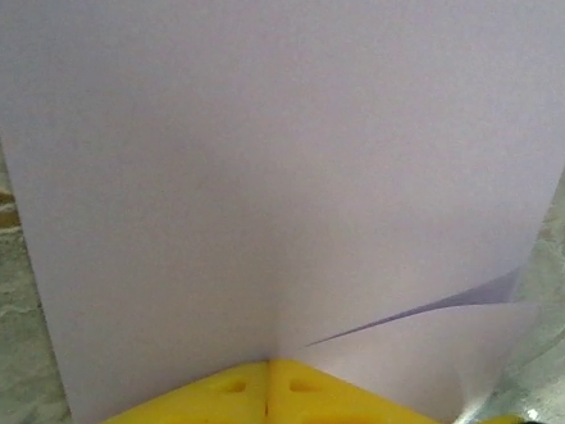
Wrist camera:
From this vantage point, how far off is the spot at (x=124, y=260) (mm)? 67
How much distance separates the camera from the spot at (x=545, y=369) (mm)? 169
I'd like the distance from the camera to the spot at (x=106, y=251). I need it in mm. 64
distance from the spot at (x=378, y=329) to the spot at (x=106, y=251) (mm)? 62
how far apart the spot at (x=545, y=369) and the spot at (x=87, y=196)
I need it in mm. 163
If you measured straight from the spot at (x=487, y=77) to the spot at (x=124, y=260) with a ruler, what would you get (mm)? 68
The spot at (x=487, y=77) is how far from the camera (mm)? 89
